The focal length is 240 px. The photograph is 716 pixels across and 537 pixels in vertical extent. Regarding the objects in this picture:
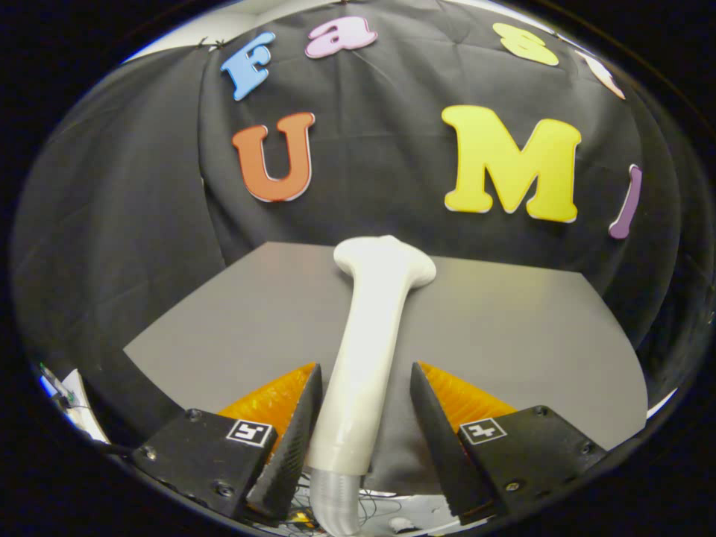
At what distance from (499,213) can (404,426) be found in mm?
560

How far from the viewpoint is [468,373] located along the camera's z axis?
0.141 meters

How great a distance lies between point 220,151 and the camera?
0.567m

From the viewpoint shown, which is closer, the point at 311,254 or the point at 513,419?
the point at 513,419

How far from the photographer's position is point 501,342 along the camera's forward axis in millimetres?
161

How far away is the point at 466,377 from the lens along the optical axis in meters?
0.138

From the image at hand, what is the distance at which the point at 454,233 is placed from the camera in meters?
0.552

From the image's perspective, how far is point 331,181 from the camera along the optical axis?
0.569m

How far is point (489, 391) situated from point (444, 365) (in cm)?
4.1

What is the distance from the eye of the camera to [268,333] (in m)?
0.190

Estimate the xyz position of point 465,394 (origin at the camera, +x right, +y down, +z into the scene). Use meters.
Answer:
(0.053, 0.073, 0.096)

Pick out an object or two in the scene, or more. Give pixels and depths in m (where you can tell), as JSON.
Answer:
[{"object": "grey garment", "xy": [504, 328], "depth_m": 0.176}, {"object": "ribbed hose", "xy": [336, 496]}]

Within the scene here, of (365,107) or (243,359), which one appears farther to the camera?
(365,107)

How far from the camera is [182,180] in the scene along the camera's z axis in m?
0.548

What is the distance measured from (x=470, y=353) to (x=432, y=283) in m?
0.110

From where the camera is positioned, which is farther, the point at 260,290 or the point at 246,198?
the point at 246,198

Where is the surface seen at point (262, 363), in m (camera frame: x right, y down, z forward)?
(-0.072, 0.081, 0.157)

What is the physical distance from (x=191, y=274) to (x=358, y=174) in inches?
24.94
